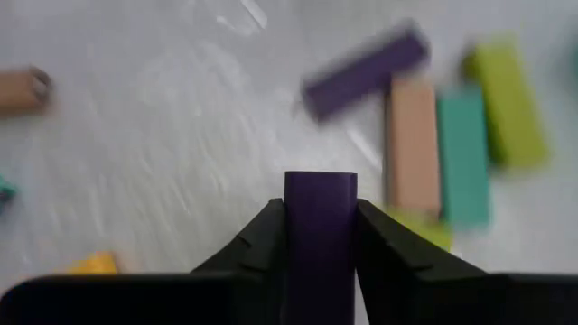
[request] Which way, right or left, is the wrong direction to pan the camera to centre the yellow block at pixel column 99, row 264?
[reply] Right
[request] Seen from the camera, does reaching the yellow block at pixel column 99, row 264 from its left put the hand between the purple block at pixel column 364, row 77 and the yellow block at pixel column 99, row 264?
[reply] No
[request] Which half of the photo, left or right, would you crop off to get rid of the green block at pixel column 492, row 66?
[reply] Right
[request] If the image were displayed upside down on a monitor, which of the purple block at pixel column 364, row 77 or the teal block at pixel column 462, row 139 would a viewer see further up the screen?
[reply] The teal block
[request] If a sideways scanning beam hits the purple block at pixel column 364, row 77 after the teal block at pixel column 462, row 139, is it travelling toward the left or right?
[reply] Left
